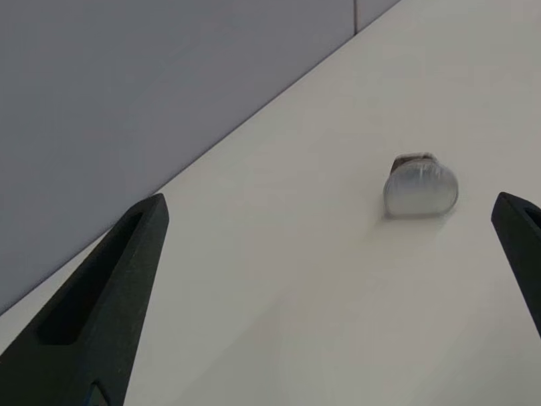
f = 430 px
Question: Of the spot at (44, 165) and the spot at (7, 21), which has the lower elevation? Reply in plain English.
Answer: Of the spot at (44, 165) and the spot at (7, 21), the spot at (44, 165) is lower.

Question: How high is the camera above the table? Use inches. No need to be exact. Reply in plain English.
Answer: The lens's height over the table is 8 inches.

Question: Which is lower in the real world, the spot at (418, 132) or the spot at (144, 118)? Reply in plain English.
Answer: The one that's lower is the spot at (418, 132).

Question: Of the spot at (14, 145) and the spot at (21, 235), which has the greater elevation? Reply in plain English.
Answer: The one that's higher is the spot at (14, 145).

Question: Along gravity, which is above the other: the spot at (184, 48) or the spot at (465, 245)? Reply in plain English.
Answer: Of the spot at (184, 48) and the spot at (465, 245), the spot at (184, 48) is higher.

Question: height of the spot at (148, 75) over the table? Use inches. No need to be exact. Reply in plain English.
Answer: The spot at (148, 75) is 3 inches above the table.

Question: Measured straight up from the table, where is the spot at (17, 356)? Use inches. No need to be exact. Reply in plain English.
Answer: Measured up from the table, the spot at (17, 356) is at 5 inches.

